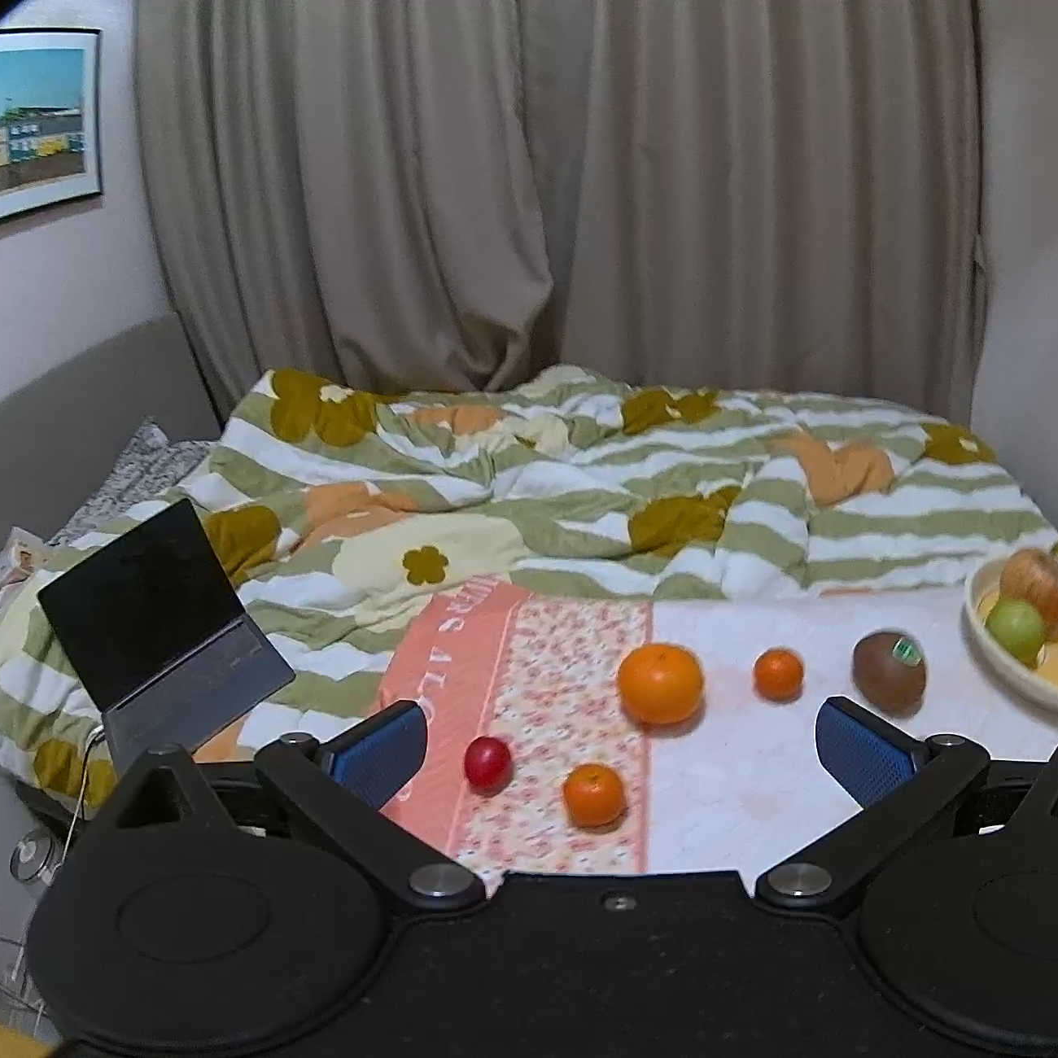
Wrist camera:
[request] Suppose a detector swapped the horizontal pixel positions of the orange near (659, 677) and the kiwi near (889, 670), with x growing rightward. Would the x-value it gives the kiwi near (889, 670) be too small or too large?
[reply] too small
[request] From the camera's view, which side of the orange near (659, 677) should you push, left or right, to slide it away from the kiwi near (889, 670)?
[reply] right
